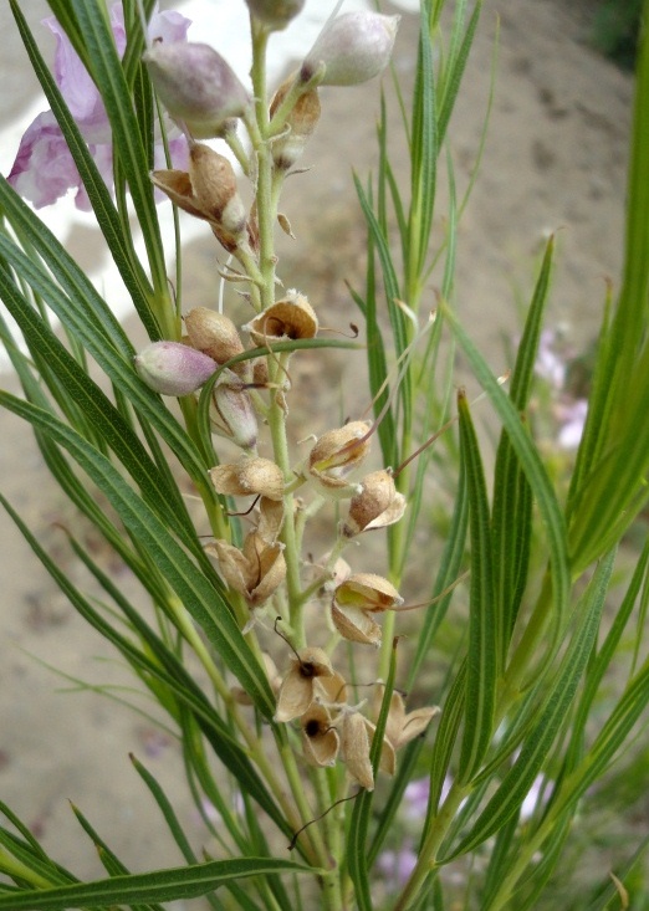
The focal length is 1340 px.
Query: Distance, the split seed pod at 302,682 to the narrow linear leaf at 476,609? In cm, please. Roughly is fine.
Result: roughly 5 centimeters
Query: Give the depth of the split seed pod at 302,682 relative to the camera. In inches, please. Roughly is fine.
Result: roughly 9 inches
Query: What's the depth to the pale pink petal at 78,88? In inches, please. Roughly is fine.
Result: roughly 8 inches
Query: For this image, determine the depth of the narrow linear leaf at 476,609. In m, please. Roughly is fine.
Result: roughly 0.19 meters
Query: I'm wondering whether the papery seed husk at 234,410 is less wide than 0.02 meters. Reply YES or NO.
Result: YES
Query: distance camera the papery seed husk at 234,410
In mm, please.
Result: roughly 209 millimeters
